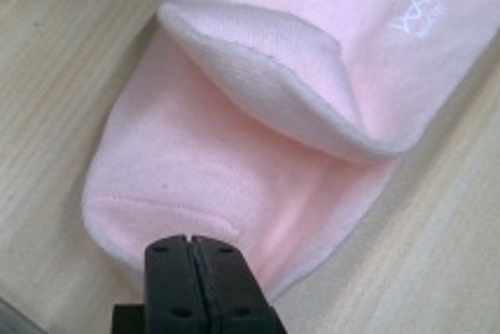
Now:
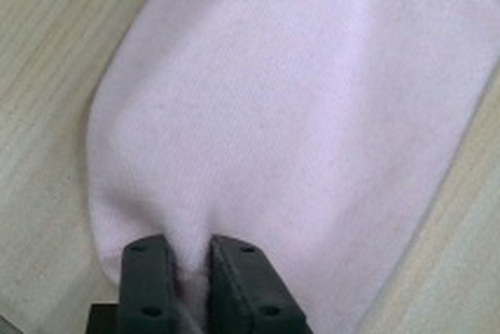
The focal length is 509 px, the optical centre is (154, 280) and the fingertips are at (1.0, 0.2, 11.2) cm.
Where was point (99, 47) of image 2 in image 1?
[104, 85]
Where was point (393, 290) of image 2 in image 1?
[362, 290]
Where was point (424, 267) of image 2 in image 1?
[390, 270]
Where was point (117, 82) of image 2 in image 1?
[123, 114]
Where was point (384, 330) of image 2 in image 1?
[357, 325]
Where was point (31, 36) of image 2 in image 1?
[46, 75]
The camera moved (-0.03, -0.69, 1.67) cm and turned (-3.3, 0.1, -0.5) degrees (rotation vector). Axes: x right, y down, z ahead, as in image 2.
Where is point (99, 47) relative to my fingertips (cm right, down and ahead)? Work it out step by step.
Same point in image 1: (104, 85)
Lens distortion: small
Corrected for the turn = (104, 85) rotated by (3.3, -0.1, 0.5) degrees = (104, 50)
Shift in x = 104 − 99 = 5 px, too small to triangulate
Estimated depth ≈ 11.7 cm
Right of the camera = (x − centre x) × depth ÷ focal length = (99 − 154) × 11.7 ÷ 509 = -1.3 cm
Down from the camera = (y − centre y) × depth ÷ focal length = (47 − 280) × 11.7 ÷ 509 = -5.4 cm
From the fingertips = (right, down, depth) − fingertips = (-1.3, -5.4, 11.7) − (1.0, 0.2, 11.2) = (-2.3, -5.6, 0.5) cm
Between the fingers? no
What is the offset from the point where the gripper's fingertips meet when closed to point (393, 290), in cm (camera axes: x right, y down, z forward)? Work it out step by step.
Same point in image 1: (362, 290)
Lens distortion: small
Corrected for the turn = (362, 290) rotated by (3.3, -0.1, 0.5) degrees = (361, 262)
Shift in x = 361 − 393 = -32 px
Pixels from centre = 361 − 154 = 207 px
Depth = (focal length × move right − pixels from centre × move ahead) ÷ shift = (509 × (-0.03) − 207 × 1.67) ÷ (-32) = (-15.27 − 345.69) ÷ (-32) = -360.96 ÷ (-32) = 11.3 cm
Right of the camera = (x − centre x) × depth ÷ focal length = (393 − 154) × 11.3 ÷ 509 = 5.3 cm
Down from the camera = (y − centre y) × depth ÷ focal length = (290 − 280) × 11.3 ÷ 509 = 0.2 cm
From the fingertips = (right, down, depth) − fingertips = (5.3, 0.2, 11.3) − (1.0, 0.2, 11.2) = (4.3, 0.0, 0.1) cm
Between the fingers? maybe
